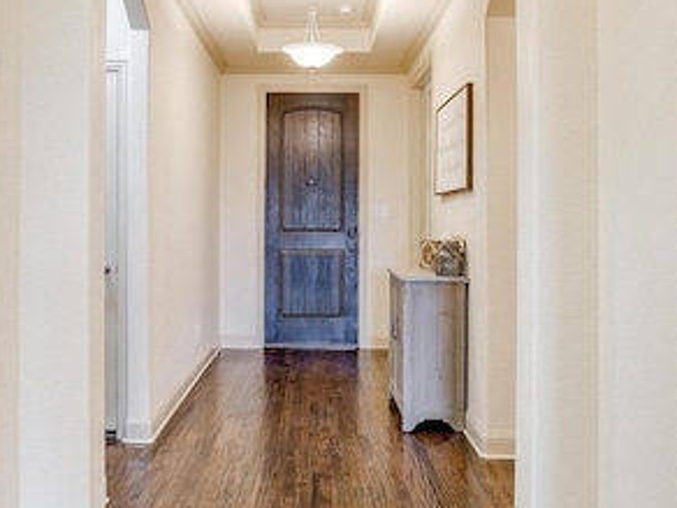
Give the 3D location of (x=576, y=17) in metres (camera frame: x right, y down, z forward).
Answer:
(0.70, -0.70, 2.15)

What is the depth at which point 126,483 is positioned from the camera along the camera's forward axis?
324cm

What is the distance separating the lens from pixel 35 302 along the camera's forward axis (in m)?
2.10

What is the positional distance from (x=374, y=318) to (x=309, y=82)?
218 centimetres

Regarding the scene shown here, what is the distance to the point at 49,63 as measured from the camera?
2.09 meters

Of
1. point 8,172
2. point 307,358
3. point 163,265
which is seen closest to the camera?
point 8,172

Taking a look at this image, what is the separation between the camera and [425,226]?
6.12 m

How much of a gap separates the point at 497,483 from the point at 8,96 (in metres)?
2.52

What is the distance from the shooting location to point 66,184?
210 centimetres

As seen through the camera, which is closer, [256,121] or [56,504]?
[56,504]

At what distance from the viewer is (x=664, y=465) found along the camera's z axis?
1790 mm

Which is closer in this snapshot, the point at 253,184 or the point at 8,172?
the point at 8,172

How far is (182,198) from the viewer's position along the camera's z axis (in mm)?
4755

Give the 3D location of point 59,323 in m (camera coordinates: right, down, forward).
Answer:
(-0.81, 0.20, 2.11)

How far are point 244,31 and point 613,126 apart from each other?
12.0ft

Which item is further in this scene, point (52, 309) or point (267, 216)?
point (267, 216)

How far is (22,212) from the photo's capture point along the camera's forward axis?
2085mm

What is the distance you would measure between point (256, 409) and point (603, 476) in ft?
8.82

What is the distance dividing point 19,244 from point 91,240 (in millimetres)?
198

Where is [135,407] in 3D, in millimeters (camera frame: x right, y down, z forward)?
(-1063, 793, 3815)

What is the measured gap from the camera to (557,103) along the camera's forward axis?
2.14m

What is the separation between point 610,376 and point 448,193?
8.71ft

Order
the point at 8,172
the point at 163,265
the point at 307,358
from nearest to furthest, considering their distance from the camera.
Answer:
the point at 8,172
the point at 163,265
the point at 307,358
